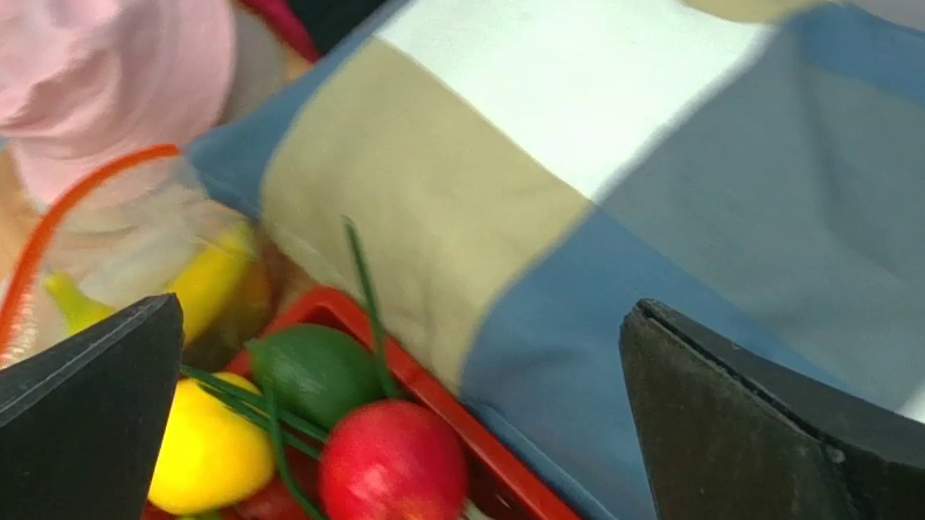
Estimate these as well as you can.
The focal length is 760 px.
Taken left-right from the claw, the yellow fruit seen at <214, 469> is located 0.097 m to the left.
Looking through the camera, the yellow fruit seen at <214, 469> is about 0.396 m away.
